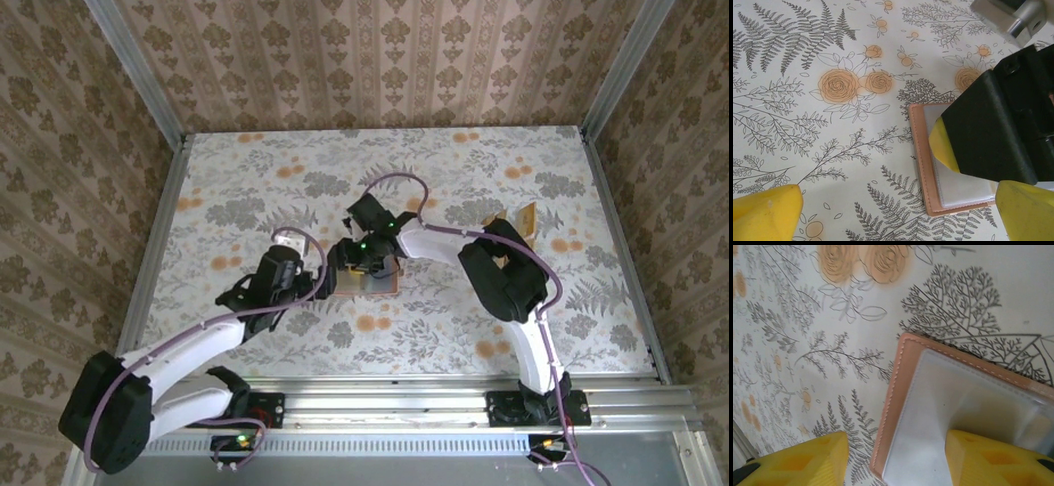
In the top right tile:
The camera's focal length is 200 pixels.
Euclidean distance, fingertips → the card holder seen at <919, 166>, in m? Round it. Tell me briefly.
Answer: Close to 0.09 meters.
